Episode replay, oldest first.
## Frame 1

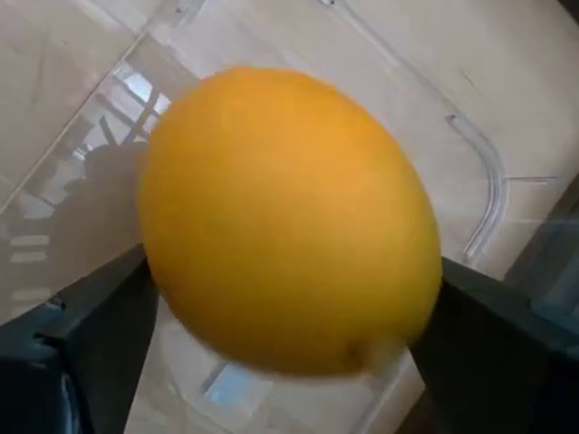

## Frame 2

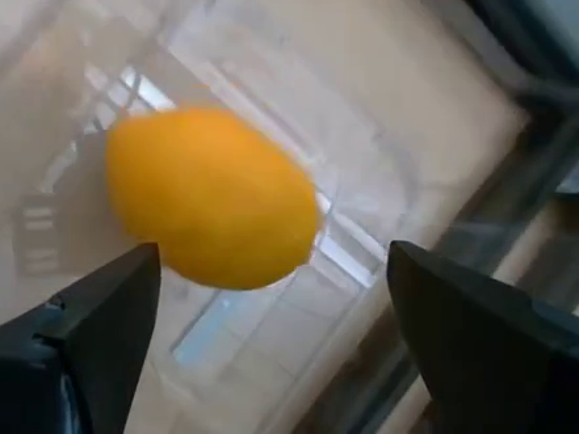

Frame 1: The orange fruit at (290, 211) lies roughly 1.7 inches from the fingertips.
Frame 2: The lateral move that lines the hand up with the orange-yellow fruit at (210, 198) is 0.6 inches left.
